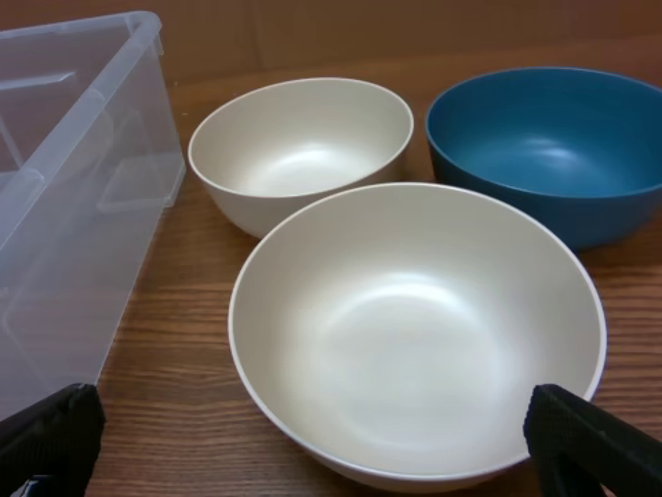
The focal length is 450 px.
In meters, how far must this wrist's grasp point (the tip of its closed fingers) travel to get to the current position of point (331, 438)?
0.141

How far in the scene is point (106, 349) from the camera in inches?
11.15

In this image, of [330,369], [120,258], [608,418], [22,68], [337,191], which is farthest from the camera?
[22,68]

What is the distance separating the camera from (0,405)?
7.27 inches

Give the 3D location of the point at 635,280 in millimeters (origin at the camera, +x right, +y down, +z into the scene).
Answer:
(189, 20, 287)

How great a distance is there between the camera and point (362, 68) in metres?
0.561

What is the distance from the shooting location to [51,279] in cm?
22.2

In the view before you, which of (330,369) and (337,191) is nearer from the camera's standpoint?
(330,369)

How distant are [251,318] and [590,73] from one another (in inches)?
12.51

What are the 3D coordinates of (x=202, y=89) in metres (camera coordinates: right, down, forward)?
(-0.167, -0.207, 0.570)

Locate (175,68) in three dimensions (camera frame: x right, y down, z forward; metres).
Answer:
(-0.209, -0.242, 0.588)

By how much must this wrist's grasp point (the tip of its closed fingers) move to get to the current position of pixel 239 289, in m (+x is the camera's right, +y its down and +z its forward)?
(-0.042, -0.014, 0.132)

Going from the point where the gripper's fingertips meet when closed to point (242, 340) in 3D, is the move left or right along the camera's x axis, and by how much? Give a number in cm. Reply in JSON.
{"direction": "left", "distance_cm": 3.8}

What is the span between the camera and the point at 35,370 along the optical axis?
0.686ft

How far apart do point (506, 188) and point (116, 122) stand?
247mm

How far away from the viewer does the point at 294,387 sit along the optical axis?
23.8 centimetres

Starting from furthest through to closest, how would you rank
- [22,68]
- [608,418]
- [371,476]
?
[22,68] > [371,476] > [608,418]

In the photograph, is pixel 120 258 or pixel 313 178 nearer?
pixel 120 258

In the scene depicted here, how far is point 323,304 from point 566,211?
14.9 cm

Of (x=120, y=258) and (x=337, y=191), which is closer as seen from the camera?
(x=337, y=191)

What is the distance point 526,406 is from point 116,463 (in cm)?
21.1

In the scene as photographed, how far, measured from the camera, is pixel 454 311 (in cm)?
27.2

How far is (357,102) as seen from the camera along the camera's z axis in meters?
0.382

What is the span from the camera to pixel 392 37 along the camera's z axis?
22.17 inches

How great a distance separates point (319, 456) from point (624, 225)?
222 millimetres

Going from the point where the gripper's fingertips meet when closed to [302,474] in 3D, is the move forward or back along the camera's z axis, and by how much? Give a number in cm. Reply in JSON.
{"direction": "forward", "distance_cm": 12.7}

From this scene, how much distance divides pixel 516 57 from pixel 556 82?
8.03 inches
